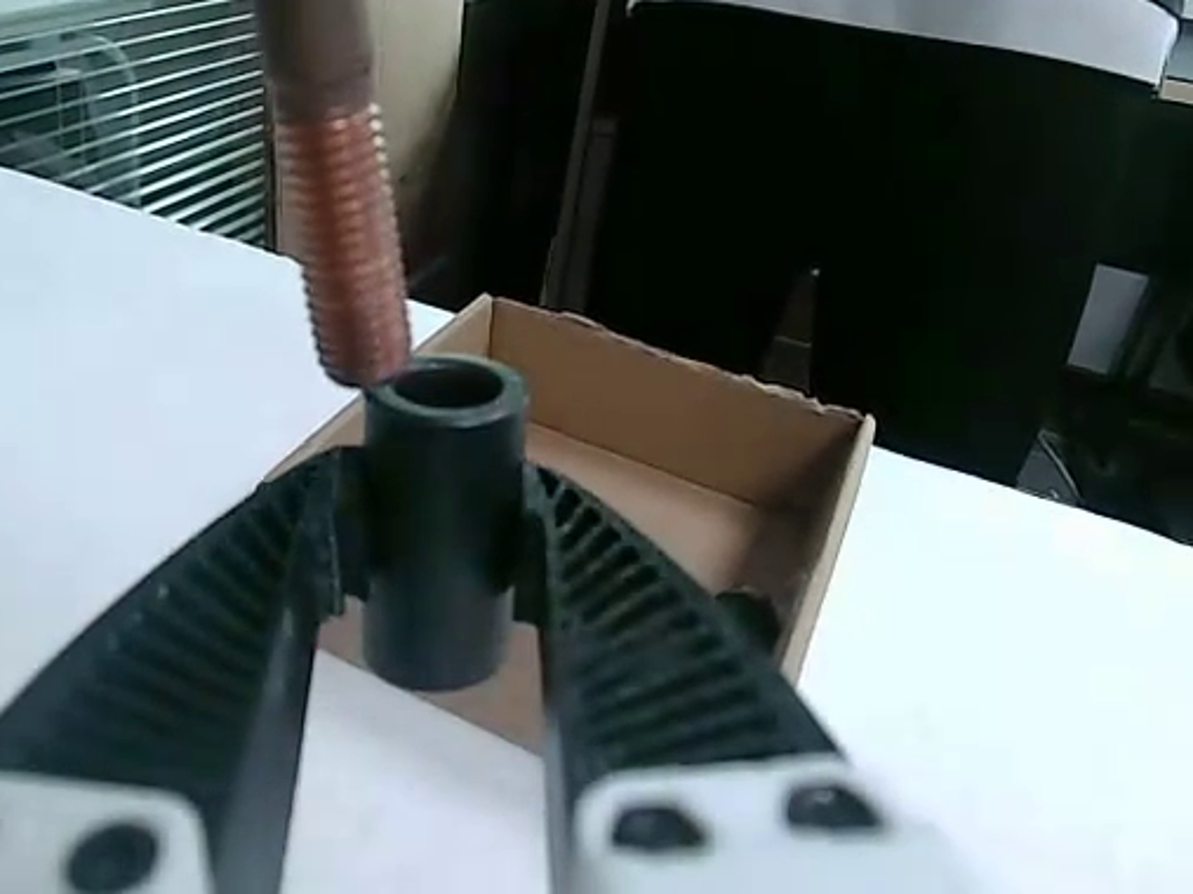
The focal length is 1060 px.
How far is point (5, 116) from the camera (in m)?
0.96
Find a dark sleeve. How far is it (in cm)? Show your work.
Position in the image: (445, 568)
Opposite edges: (408, 690), (466, 357)
Size in the image = sqrt((466 - 408)^2 + (690 - 357)^2) = 338 px
Actual size: about 4.3 cm
Distance = focal length * actual size / size in the image = 1060 * 4.3 / 338 = 13.5 cm
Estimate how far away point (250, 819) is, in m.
0.09
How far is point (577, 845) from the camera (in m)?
0.07
